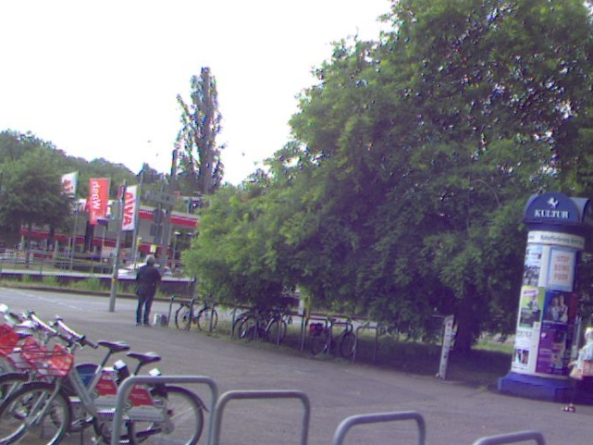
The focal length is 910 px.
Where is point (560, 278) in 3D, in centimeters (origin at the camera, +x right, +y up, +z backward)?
(539, -107, -1815)

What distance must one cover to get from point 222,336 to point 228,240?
129 inches

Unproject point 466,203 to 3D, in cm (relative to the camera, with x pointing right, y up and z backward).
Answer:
(447, 47, -2356)

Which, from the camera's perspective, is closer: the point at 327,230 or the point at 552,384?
the point at 552,384

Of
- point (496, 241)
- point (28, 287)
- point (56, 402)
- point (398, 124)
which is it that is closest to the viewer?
point (56, 402)

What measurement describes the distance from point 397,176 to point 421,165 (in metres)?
0.65

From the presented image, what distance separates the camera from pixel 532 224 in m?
18.6

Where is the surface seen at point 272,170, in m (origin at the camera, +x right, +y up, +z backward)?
(-0.53, 1.22, -23.18)

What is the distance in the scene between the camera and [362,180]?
22.3 meters

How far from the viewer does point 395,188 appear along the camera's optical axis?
22.1 meters

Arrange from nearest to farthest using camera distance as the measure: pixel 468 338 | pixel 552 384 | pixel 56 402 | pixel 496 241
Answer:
1. pixel 56 402
2. pixel 552 384
3. pixel 496 241
4. pixel 468 338

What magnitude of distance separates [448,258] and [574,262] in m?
3.14

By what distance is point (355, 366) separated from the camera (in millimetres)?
20414

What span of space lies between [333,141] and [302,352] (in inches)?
199

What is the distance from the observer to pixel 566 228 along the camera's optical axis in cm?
1815

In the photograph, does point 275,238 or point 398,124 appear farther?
point 398,124

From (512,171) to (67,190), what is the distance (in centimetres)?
5488

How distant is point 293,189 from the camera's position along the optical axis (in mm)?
23705

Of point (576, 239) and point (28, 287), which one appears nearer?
point (576, 239)

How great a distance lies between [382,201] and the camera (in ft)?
72.8

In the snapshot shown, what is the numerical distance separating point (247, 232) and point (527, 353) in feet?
27.9

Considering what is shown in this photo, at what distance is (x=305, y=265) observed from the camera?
20929mm

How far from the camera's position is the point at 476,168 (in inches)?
832
